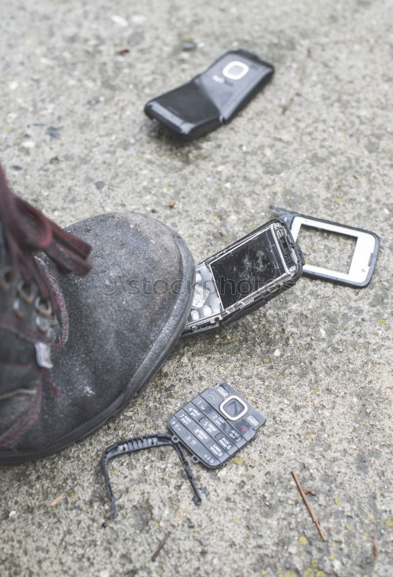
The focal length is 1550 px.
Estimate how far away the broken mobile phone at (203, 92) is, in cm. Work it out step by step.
Edges: (163, 128), (268, 63)
Real size across the view ≈ 9.5 cm
Apparent size = sqrt((268 - 163)^2 + (128 - 63)^2) = 123 px
Distance from the camera = focal length * real size / apparent size = 1550 * 9.5 / 123 = 119.7 cm
